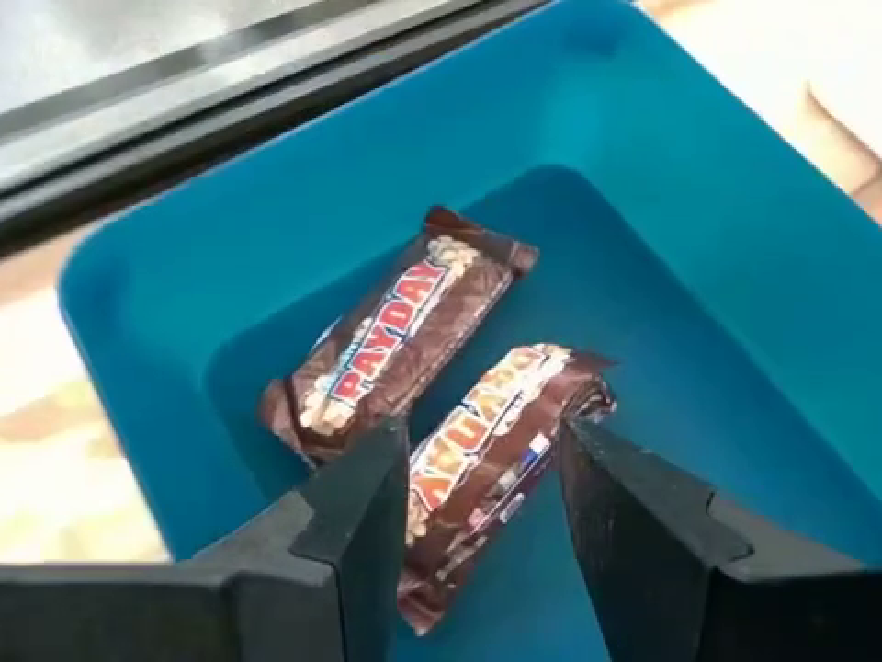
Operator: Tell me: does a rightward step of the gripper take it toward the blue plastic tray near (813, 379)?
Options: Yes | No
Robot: Yes
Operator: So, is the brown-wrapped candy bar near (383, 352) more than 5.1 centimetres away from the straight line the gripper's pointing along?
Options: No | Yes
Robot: No
